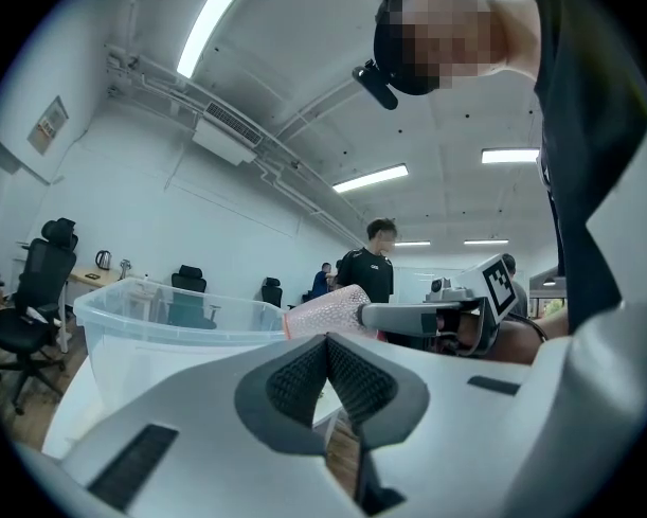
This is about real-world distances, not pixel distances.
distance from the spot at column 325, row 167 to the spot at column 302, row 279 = 2.58 metres
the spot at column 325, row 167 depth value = 3.20 metres
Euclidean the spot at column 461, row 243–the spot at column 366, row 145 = 4.80 metres
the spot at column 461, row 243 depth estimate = 4.55 metres
